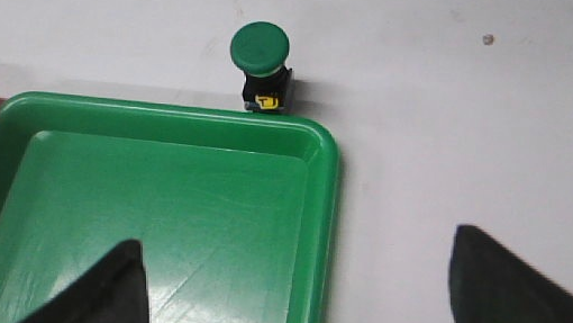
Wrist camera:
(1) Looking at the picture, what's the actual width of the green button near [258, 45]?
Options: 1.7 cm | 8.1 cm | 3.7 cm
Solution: 3.7 cm
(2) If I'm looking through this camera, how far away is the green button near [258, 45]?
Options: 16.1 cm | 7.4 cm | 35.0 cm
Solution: 35.0 cm
